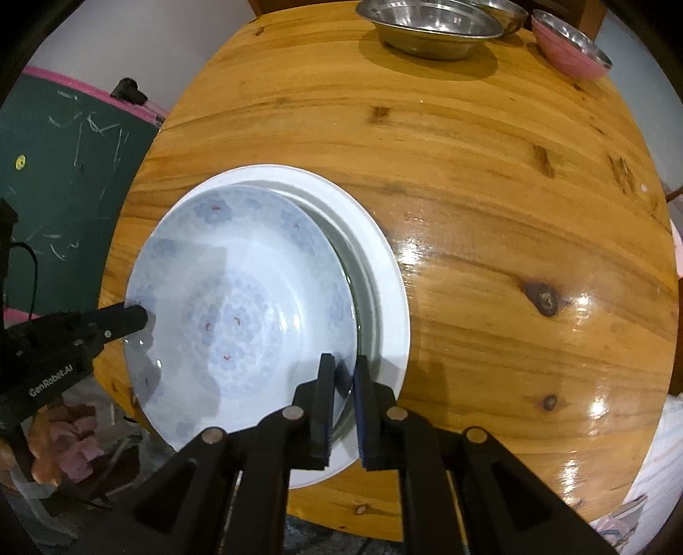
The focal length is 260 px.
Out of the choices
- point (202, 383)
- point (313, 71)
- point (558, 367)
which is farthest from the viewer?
point (313, 71)

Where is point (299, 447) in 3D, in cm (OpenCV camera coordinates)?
(-1.3, 4.6, 6.8)

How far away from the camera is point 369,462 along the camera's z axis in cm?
6.3

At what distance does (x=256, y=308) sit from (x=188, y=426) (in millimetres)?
105

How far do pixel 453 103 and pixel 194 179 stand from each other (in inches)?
9.48

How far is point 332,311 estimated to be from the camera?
0.433 feet

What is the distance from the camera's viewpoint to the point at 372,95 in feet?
0.576

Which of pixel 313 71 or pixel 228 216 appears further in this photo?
pixel 313 71

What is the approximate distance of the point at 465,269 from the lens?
5.79 inches

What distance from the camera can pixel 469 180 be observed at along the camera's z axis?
0.153 metres

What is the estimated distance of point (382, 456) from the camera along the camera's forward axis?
0.063 metres

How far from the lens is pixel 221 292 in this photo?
0.161 m

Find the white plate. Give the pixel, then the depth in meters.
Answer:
(384,273), 0.136 meters

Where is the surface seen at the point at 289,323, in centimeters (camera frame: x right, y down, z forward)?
(-3.1, 1.7, 14.9)

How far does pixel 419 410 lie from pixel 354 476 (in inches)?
2.52

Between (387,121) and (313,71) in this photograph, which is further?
(313,71)

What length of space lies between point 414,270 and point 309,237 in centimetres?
6.5

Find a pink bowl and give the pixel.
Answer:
(572, 46)

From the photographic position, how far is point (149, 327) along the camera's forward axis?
6.29 inches
